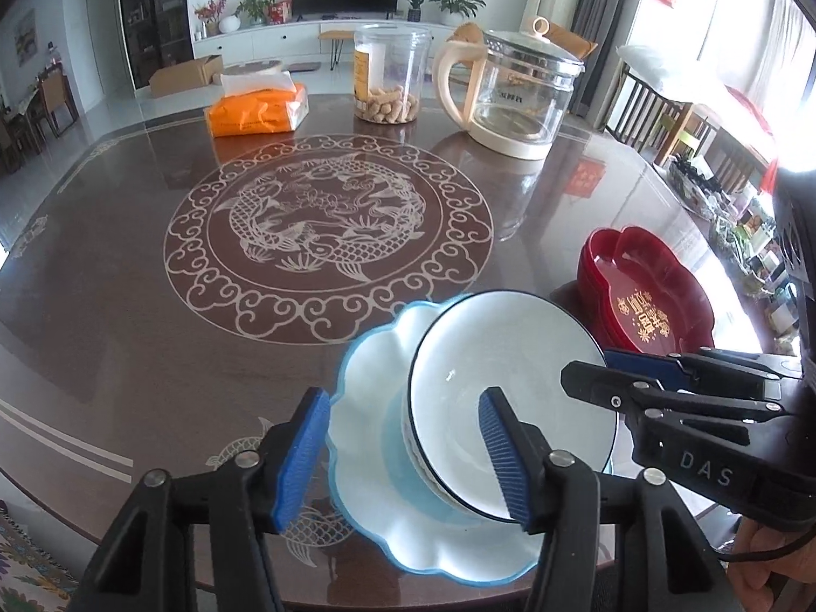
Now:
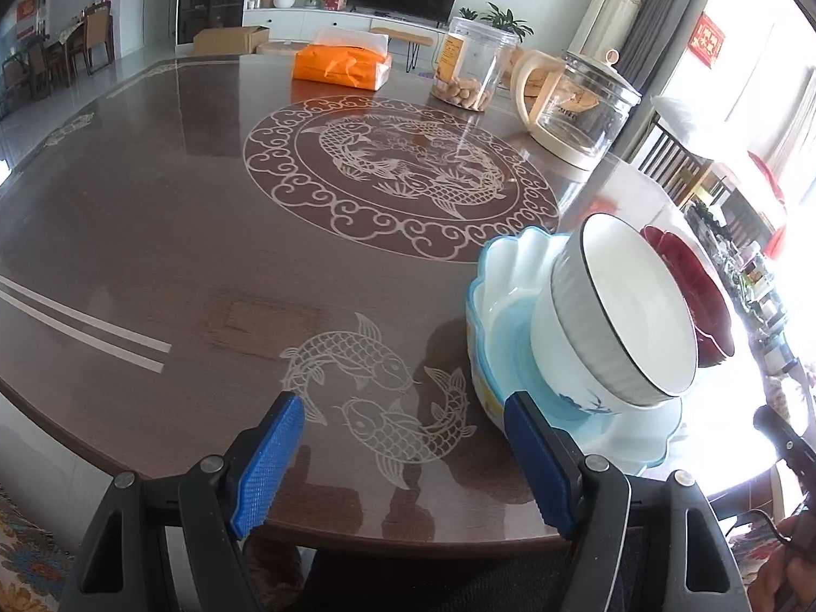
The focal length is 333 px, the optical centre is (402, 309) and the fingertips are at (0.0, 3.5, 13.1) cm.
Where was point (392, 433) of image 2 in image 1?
[298, 523]
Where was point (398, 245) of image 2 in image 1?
[297, 334]
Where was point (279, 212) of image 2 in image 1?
[193, 319]
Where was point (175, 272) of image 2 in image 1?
[123, 394]
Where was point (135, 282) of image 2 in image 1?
[98, 405]
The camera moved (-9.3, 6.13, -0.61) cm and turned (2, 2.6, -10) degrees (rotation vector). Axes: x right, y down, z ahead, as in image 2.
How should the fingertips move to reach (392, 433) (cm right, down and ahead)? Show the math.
In image 1: (298, 523)
Lens distortion: too large to triangulate
Depth ≈ 17.1 cm
Right of the camera ≈ -0.6 cm
Down from the camera ≈ 6.7 cm
From the fingertips = (right, down, depth) − fingertips = (-0.6, 6.7, 17.1) − (0.0, 3.5, 13.1) = (-0.6, 3.2, 4.0) cm
If I closed now, would that point be between the fingertips? no
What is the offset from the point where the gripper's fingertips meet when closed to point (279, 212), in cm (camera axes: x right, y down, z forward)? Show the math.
In image 1: (193, 319)
Lens distortion: too large to triangulate
Depth ≈ 24.2 cm
Right of the camera ≈ -9.7 cm
Down from the camera ≈ -7.7 cm
From the fingertips = (right, down, depth) − fingertips = (-9.7, -7.7, 24.2) − (0.0, 3.5, 13.1) = (-9.7, -11.2, 11.1) cm
If I closed now, would that point be between the fingertips? no
